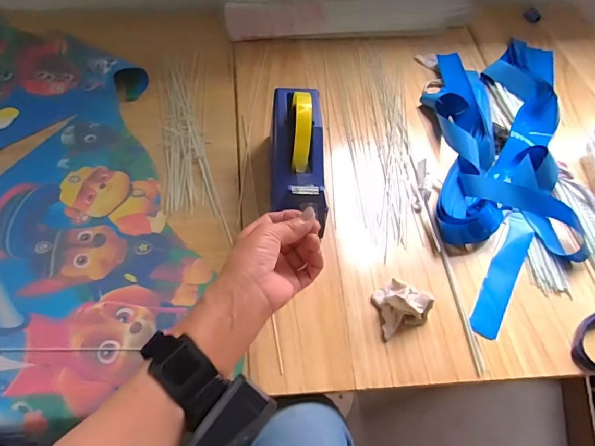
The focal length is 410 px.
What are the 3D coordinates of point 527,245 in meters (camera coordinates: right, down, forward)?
(0.314, 0.031, 0.594)

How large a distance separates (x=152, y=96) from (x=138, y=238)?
288mm

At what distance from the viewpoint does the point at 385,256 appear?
0.57 meters

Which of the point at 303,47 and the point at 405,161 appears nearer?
the point at 405,161

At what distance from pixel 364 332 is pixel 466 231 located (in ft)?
0.66

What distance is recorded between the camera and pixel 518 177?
64.0 cm

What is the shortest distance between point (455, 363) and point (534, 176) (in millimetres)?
306

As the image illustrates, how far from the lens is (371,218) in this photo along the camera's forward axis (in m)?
0.59

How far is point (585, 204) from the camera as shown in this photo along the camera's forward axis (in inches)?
24.75

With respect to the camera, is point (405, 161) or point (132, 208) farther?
point (405, 161)

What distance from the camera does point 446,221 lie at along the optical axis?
58.5cm

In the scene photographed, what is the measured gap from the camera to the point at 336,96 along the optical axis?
735 millimetres

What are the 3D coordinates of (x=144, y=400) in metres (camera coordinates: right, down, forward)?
(-0.106, 0.123, 0.278)

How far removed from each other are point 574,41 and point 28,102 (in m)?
1.06

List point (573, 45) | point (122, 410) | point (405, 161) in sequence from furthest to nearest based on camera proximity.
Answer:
point (573, 45) > point (405, 161) > point (122, 410)

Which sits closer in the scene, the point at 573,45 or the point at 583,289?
the point at 583,289

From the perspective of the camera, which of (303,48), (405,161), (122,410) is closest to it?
(122,410)

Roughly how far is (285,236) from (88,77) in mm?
555

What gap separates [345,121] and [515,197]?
0.28m

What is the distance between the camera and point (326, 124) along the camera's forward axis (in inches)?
27.42

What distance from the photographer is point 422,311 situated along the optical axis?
0.51 metres

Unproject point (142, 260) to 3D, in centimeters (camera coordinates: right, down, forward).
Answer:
(-20.4, 5.0, 52.8)

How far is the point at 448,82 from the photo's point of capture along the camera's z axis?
30.23 inches
